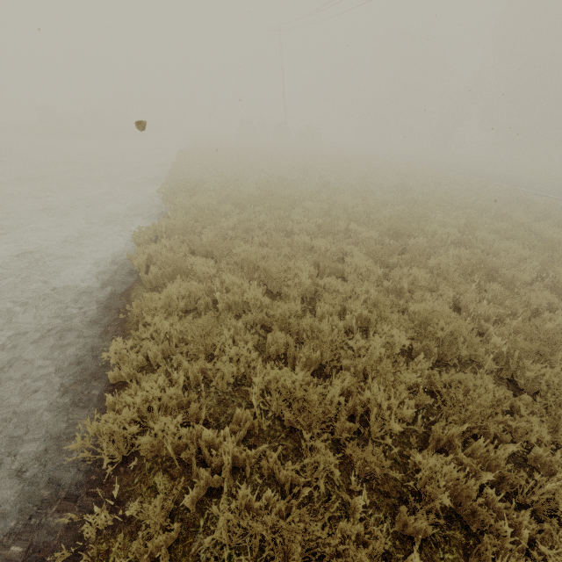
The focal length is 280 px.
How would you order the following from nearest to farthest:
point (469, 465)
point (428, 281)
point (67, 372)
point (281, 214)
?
point (469, 465), point (67, 372), point (428, 281), point (281, 214)

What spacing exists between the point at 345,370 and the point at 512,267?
16.6 ft

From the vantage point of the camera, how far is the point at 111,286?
5.52 meters

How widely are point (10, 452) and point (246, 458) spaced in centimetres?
241

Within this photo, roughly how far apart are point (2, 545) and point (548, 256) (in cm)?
1123

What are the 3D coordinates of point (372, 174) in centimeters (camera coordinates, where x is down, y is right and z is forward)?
(-672, 578, 1770)

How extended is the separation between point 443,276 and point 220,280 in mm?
4514

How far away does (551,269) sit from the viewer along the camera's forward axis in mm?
6016

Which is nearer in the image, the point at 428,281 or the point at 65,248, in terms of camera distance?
the point at 428,281

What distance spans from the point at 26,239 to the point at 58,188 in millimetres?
6216

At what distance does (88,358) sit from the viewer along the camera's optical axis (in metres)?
3.91

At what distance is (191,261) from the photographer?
5.68 meters

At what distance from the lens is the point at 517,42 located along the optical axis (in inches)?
1236

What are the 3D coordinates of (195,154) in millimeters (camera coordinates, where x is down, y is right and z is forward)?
(-8808, -5984, 19641)

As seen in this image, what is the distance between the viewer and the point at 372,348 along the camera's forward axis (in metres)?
3.72

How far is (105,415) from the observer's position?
2.56 m

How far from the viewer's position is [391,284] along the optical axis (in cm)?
593

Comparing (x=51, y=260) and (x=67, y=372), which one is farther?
(x=51, y=260)

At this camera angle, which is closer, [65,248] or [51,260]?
[51,260]

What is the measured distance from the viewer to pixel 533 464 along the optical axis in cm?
298

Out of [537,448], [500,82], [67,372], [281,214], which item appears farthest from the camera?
[500,82]

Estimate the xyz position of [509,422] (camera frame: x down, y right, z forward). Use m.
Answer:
(1.57, 2.53, 3.10)
